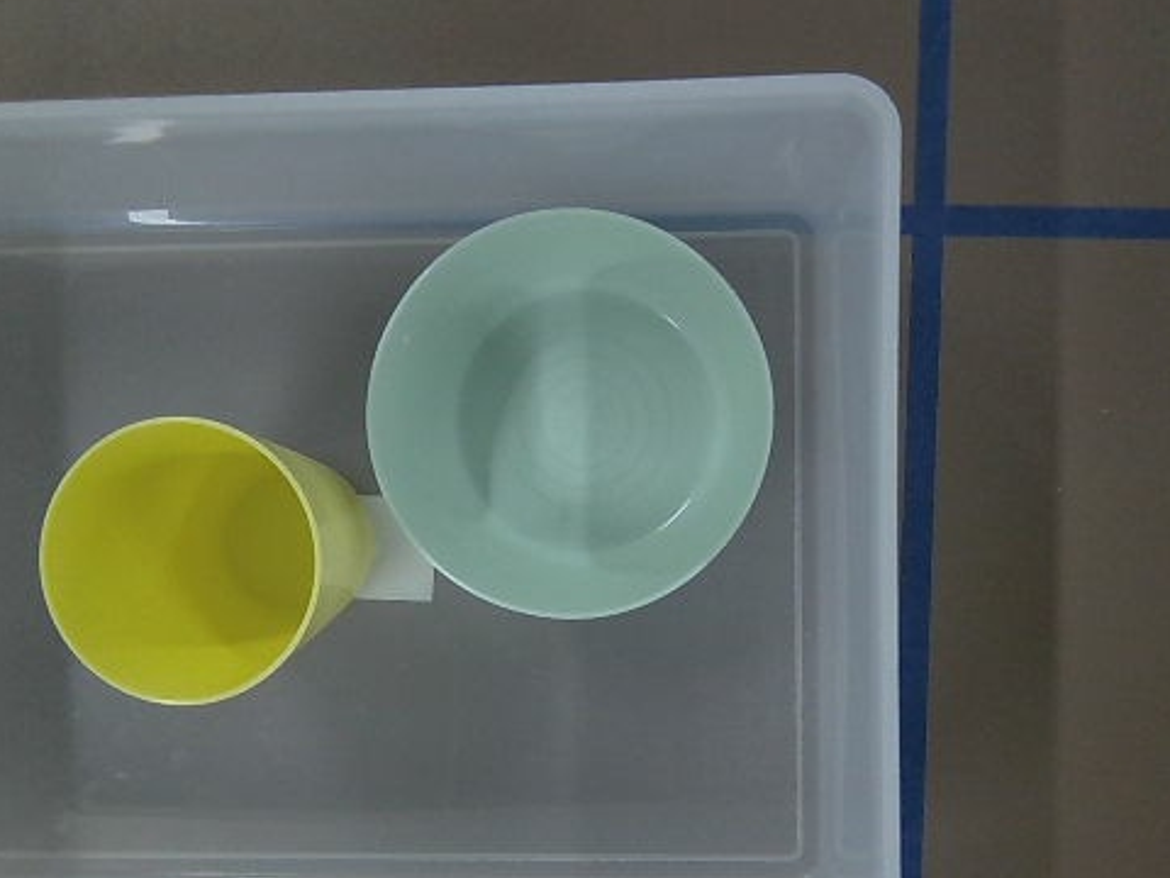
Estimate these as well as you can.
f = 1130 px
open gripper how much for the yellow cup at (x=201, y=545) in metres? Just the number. 0.081
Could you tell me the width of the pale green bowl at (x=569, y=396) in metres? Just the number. 0.119
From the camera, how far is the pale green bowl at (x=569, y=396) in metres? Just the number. 0.374
